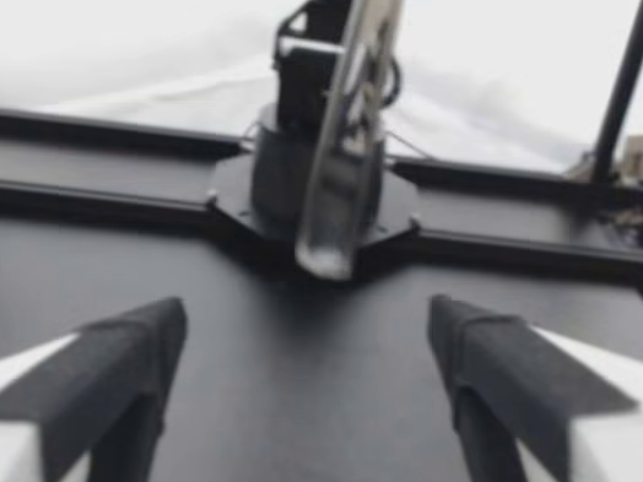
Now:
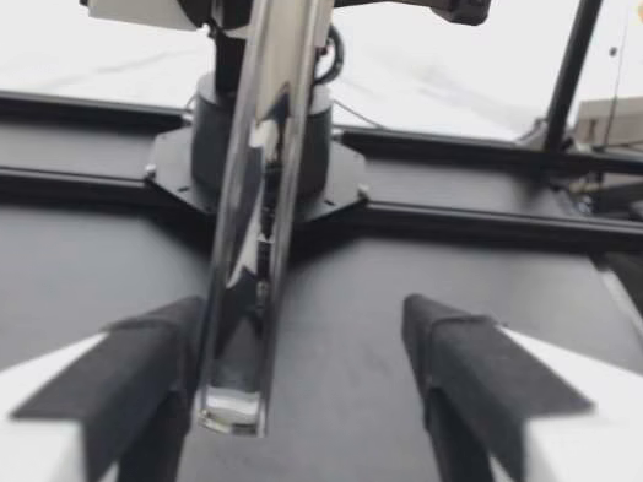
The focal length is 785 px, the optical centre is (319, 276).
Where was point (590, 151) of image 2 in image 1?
[637, 184]
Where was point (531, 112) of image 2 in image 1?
[579, 146]
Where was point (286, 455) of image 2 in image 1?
[340, 468]
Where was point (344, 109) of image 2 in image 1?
[397, 140]
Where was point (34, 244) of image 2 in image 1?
[103, 263]
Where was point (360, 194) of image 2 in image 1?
[412, 222]
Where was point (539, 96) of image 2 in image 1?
[587, 130]
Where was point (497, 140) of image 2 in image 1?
[545, 173]
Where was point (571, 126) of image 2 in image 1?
[618, 160]
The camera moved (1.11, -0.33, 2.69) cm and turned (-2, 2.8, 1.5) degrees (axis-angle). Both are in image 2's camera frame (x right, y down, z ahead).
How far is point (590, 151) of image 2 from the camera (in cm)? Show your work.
Same point in image 1: (637, 184)
Lens distortion: small
Without the rotation = (637, 184) rotated by (2, -2.8, -1.5) degrees = (592, 150)
Parallax in x = 592 − 590 = 2 px, too small to triangulate
Estimated depth ≈ 83.2 cm
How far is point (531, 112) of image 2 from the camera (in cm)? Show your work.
Same point in image 1: (579, 146)
Lens distortion: small
Without the rotation = (579, 146) rotated by (2, -2.8, -1.5) degrees = (535, 114)
Parallax in x = 535 − 531 = 4 px, too small to triangulate
Estimated depth ≈ 91.0 cm
